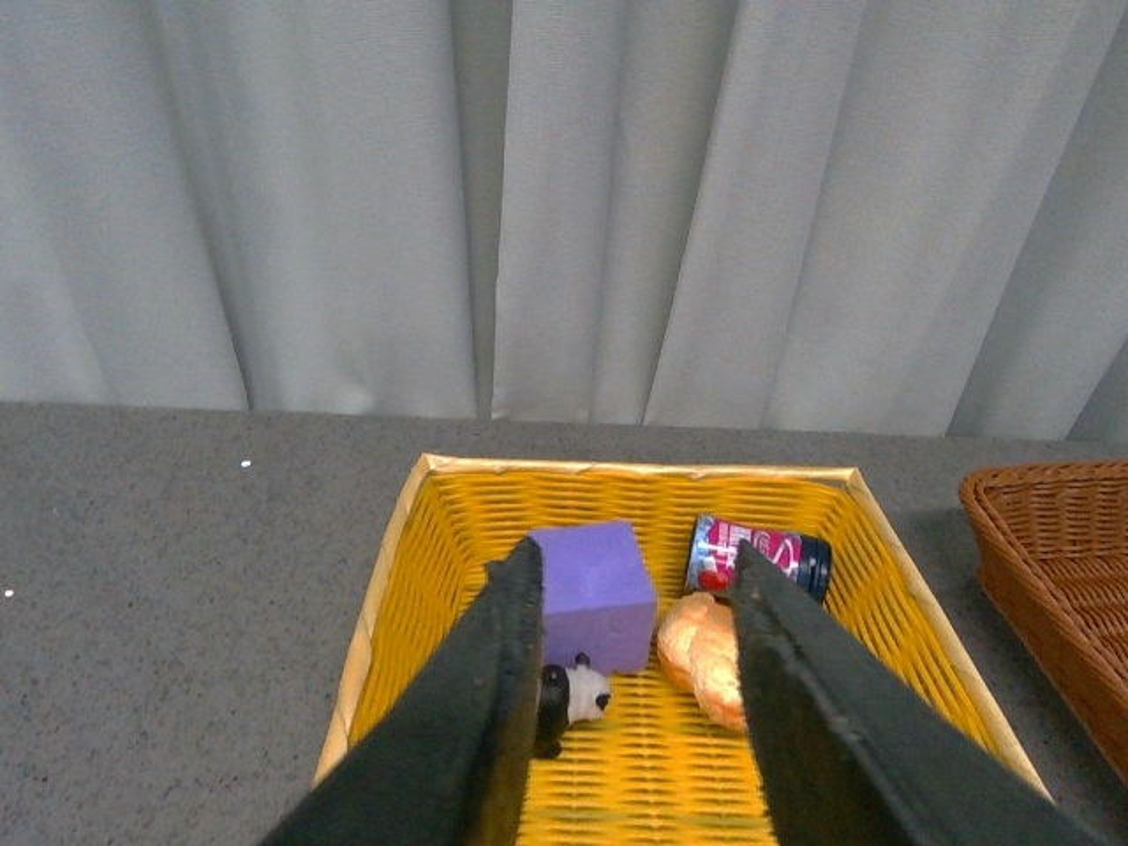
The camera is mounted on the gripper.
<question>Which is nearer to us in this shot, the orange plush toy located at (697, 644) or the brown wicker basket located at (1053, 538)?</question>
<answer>the orange plush toy</answer>
